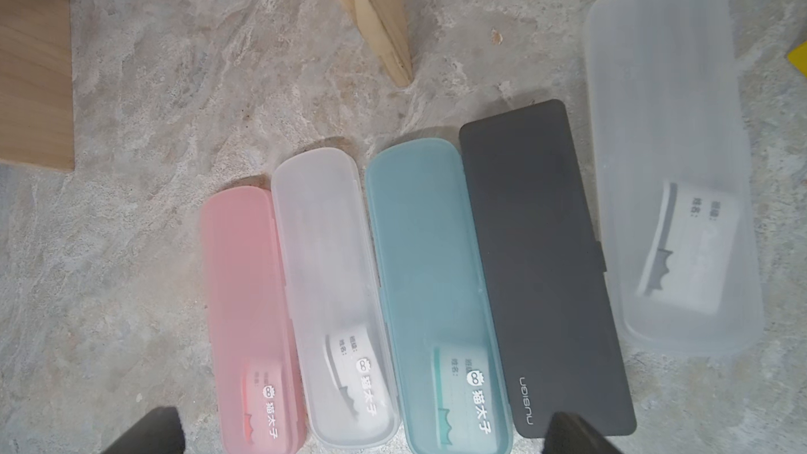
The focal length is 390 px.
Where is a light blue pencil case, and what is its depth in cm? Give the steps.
Location: (448, 374)
Edges: (385, 315), (486, 296)
Size in the image = √((486 - 385)² + (315 - 296)²) = 103 px
True size ≈ 7.9 cm
Depth = focal length × true size / size in the image = 390 × 7.9 / 103 = 29.9 cm
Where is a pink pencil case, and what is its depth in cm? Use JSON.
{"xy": [258, 378], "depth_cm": 33.6}
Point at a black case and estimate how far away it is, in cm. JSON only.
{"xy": [536, 235], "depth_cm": 25.4}
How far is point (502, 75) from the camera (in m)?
0.287
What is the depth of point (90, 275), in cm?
41.8
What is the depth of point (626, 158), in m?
0.250
